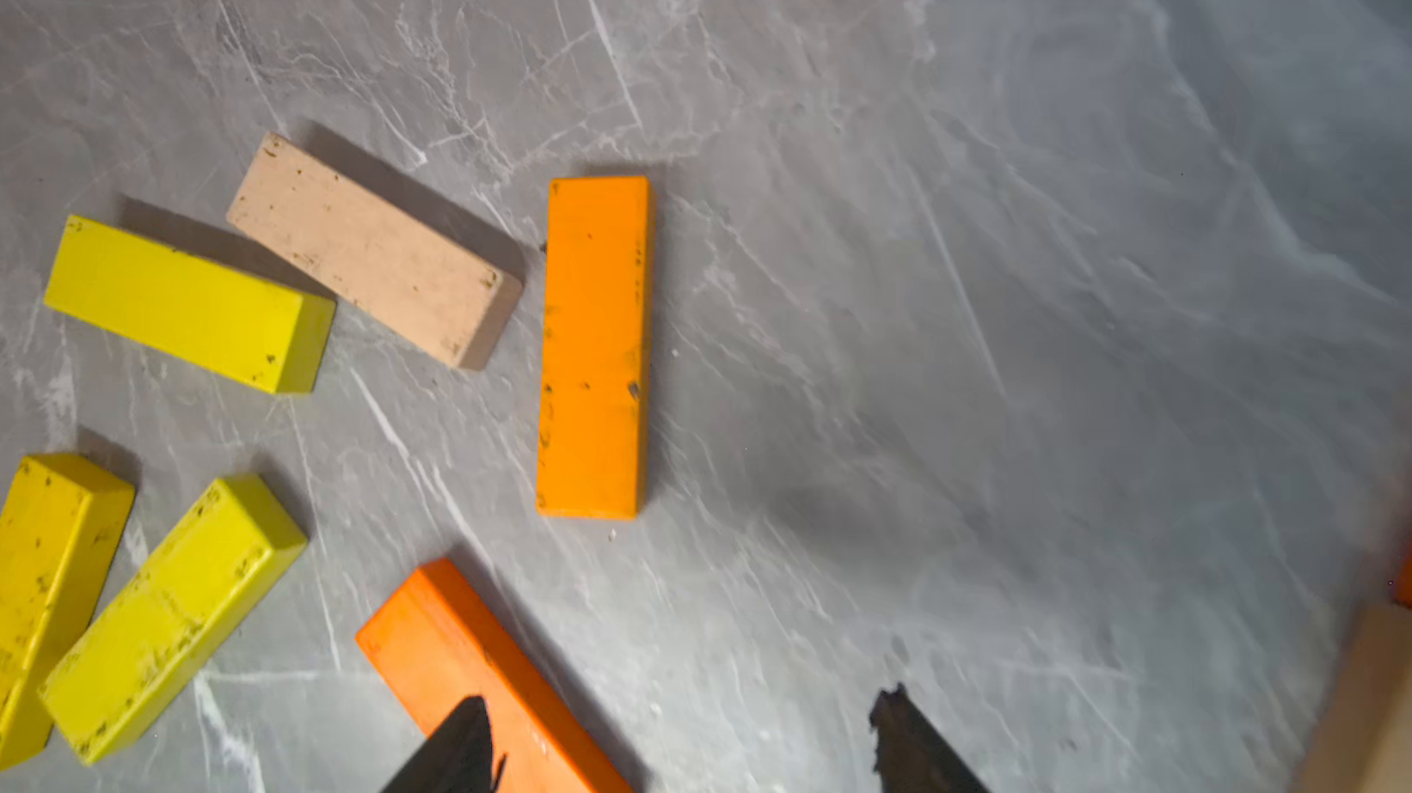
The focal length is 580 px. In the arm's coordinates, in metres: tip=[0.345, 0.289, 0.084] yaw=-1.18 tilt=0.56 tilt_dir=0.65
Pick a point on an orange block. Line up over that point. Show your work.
Orange block: at (442, 653)
Where the gripper would land: (729, 611)
Gap right in the image ≈ -0.079 m
Gap up in the image ≈ -0.011 m
Image right, in the arm's axes = (cos(yaw), sin(yaw)) = (cos(-1.18), sin(-1.18)) = (0.381, -0.925)
Image up, in the arm's axes = (-sin(yaw), cos(yaw)) = (0.925, 0.381)
Move = gap right · image right + gap up · image up = -0.079 · (0.381, -0.925) + (-0.011) · (0.925, 0.381) = (-0.040, 0.069) m
New position = tip + move = (0.345, 0.289) + (-0.040, 0.069) = (0.305, 0.358) m
Distance to move = √((-0.040)² + 0.069²) = 0.080 m
Lined up already (within 0.02 m)? 0.080 ≥ 0.02, so no
